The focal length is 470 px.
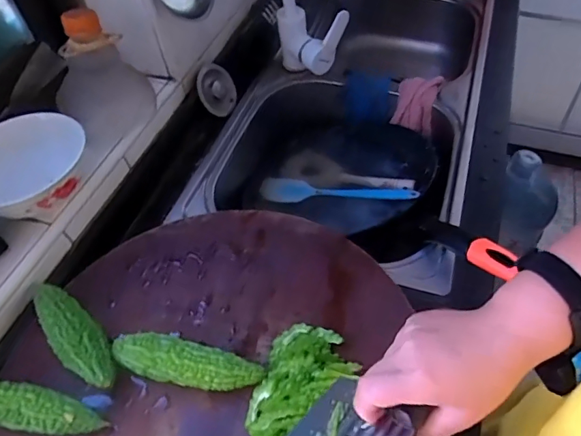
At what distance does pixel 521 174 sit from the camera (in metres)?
1.096

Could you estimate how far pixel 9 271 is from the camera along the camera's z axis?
0.556 metres

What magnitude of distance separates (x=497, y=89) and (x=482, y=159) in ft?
0.955

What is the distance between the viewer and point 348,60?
1049mm

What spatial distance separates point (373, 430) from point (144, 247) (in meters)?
0.351

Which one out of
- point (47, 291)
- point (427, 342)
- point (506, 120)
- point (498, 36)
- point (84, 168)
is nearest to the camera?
point (427, 342)

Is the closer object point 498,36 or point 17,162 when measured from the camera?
point 17,162

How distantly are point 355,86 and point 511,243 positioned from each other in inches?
25.07

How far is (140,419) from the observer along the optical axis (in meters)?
0.469

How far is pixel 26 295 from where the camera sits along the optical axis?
1.839 feet

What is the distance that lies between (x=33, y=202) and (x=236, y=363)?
27.7cm

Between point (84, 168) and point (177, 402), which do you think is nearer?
point (177, 402)

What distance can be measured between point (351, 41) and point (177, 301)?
73.2 centimetres

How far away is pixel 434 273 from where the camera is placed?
1.905ft

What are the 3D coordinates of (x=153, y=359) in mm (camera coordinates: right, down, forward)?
(-125, 131, 463)

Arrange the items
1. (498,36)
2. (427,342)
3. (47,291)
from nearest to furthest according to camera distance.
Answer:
(427,342) < (47,291) < (498,36)

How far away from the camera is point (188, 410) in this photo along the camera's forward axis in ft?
1.548

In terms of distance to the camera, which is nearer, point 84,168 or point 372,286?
point 372,286

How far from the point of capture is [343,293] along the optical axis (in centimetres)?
50.6

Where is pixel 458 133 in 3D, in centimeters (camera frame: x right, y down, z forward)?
(27.4, -13.7, 73.6)

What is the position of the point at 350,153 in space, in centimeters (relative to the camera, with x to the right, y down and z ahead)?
(11.4, -12.1, 87.7)

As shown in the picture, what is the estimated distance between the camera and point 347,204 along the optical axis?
0.801 meters

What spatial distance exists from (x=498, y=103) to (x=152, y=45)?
1.200 metres
